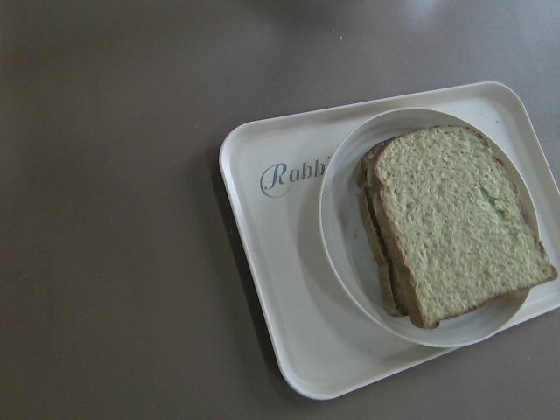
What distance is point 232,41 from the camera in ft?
1.153

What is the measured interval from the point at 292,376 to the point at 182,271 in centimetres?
11.1

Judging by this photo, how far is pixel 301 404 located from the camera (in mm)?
298

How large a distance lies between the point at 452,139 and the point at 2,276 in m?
0.342

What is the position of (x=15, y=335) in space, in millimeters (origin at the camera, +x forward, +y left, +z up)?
(264, 173, -80)

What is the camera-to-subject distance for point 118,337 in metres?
0.279

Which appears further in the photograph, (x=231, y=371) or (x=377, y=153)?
(x=377, y=153)

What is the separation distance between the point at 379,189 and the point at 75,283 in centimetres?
22.6

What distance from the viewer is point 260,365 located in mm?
297

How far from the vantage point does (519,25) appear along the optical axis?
441 millimetres

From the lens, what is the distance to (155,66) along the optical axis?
1.080ft

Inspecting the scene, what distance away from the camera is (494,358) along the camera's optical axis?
1.133 ft

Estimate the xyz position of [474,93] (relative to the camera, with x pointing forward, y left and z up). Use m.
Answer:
(0.400, -0.191, 0.117)

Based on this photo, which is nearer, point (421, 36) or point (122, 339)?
point (122, 339)

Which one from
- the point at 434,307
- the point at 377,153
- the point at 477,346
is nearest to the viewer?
the point at 434,307

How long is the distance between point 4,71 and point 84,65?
55 mm

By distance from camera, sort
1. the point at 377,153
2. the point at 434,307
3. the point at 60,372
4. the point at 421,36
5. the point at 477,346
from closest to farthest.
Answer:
the point at 60,372, the point at 434,307, the point at 377,153, the point at 477,346, the point at 421,36

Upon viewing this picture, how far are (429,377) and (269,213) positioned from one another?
0.184m

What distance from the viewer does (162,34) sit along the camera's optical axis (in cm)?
33.7

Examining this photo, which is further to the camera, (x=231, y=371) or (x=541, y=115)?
(x=541, y=115)

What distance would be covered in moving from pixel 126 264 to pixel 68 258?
3.8cm

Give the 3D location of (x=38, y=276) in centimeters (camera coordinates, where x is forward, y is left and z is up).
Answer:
(27.5, 16.4, -4.4)

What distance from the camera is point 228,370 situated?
11.48 inches
